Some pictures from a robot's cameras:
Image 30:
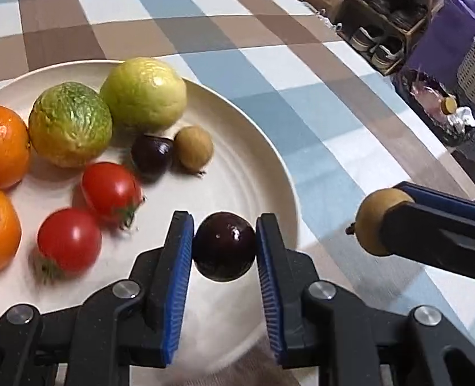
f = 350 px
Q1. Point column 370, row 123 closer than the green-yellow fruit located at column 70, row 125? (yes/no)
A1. no

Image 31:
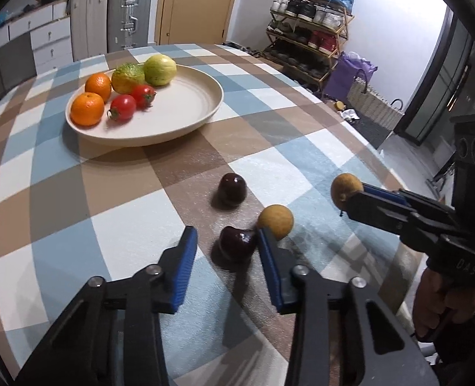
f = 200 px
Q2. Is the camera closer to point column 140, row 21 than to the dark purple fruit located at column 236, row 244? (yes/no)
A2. no

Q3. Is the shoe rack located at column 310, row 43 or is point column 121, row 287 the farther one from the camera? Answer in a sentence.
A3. Of the two, the shoe rack located at column 310, row 43 and point column 121, row 287, the farther is the shoe rack located at column 310, row 43.

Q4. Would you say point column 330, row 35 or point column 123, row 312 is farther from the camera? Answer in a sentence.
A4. Seen from the camera, of point column 330, row 35 and point column 123, row 312 the further one is point column 330, row 35.

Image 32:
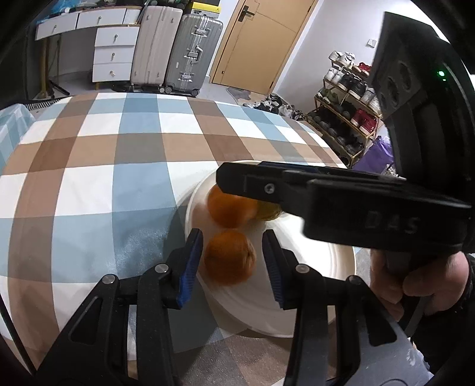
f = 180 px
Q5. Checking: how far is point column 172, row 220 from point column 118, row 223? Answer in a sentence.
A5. Measured in 3D, the distance from point column 172, row 220 to point column 118, row 223 is 5.2 cm.

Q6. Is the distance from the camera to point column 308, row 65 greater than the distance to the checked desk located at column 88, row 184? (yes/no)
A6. yes

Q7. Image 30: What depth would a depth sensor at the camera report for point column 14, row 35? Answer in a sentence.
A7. The distance from the camera to point column 14, row 35 is 23.7 cm.

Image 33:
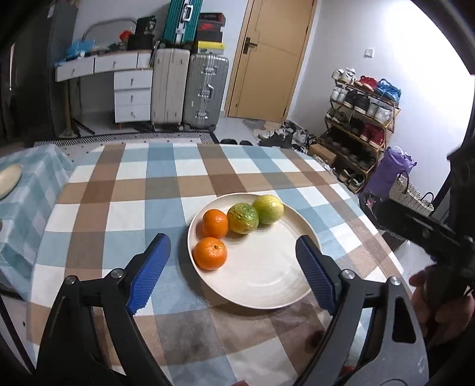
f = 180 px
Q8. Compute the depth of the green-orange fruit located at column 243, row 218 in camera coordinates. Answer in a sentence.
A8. The green-orange fruit located at column 243, row 218 has a depth from the camera of 24.8 cm.

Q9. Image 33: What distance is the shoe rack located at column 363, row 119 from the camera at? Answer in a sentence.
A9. The shoe rack located at column 363, row 119 sits 129.2 cm from the camera.

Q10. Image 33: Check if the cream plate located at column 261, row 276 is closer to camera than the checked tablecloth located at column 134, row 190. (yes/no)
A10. yes

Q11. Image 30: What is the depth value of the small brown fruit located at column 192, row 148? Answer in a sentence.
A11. The small brown fruit located at column 192, row 148 sits 20.0 cm from the camera.

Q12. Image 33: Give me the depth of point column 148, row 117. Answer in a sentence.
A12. The distance between the lens and point column 148, row 117 is 145.5 cm.

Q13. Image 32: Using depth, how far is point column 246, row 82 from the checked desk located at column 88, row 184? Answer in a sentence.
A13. The distance separating point column 246, row 82 and the checked desk located at column 88, row 184 is roughly 238.7 cm.

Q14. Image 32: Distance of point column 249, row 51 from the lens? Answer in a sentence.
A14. Relative to the camera, point column 249, row 51 sits at a depth of 174.0 cm.

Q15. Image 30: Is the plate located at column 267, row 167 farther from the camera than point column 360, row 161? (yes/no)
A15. no

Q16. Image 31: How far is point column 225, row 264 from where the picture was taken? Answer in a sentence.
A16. The camera is separated from point column 225, row 264 by 13.2 cm.

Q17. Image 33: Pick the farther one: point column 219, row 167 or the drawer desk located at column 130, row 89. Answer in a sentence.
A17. Comparing the drawer desk located at column 130, row 89 and point column 219, row 167, the more distant object is the drawer desk located at column 130, row 89.

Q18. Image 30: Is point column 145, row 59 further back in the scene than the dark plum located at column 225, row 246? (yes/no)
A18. yes

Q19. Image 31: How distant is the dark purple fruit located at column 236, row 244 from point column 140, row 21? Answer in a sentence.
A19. The estimated distance from the dark purple fruit located at column 236, row 244 to point column 140, row 21 is 175.1 cm.

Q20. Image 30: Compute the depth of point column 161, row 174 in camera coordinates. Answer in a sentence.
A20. The depth of point column 161, row 174 is 19.7 cm.

